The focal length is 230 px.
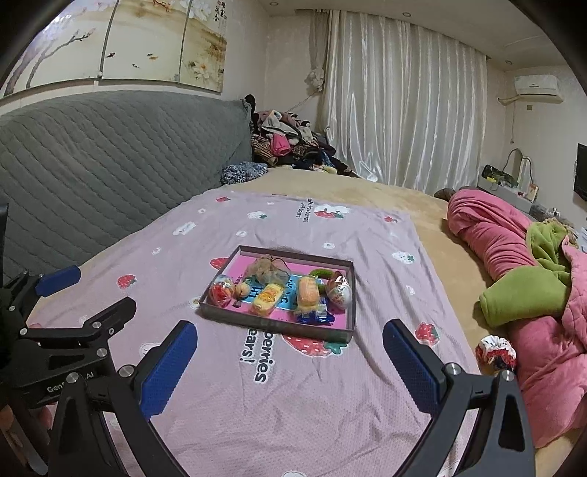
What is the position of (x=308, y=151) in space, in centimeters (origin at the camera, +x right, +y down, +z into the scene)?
(15.3, -93.0, 184.6)

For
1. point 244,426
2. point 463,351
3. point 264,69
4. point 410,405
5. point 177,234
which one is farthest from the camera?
point 264,69

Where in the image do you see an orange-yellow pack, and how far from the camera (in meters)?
[307, 292], 0.420 meters

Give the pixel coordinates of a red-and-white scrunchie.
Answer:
(495, 352)

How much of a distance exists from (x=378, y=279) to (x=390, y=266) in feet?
0.24

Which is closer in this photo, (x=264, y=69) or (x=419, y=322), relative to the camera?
(x=419, y=322)

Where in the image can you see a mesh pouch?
(270, 272)

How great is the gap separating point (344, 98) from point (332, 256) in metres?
2.33

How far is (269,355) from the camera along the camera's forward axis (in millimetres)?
353

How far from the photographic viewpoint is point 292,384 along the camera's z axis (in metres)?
0.30

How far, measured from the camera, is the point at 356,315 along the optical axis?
43.8cm

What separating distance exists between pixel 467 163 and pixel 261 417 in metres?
3.31

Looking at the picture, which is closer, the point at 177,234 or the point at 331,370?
the point at 331,370

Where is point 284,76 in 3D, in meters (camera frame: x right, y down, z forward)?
(-0.086, -2.217, 2.115)

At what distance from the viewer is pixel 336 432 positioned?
0.23m

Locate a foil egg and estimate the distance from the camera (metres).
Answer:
(339,292), 0.431 metres

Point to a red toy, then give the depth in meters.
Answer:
(220, 292), 0.422 meters

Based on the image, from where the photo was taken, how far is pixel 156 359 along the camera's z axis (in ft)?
0.24

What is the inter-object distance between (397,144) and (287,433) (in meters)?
2.76

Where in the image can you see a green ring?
(319, 273)

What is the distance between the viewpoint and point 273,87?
220.4 centimetres

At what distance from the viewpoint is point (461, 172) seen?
85.40 inches

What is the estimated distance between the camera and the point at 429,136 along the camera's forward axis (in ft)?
6.71
